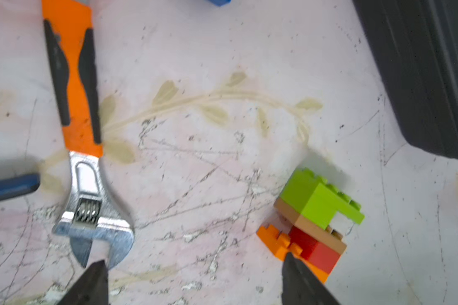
**relative position of the orange-handled adjustable wrench at (80, 119) wrt fingertips in gripper coords
Give it in centimeters.**
7.4 centimeters left, 0.7 centimeters up and 9.8 centimeters forward.

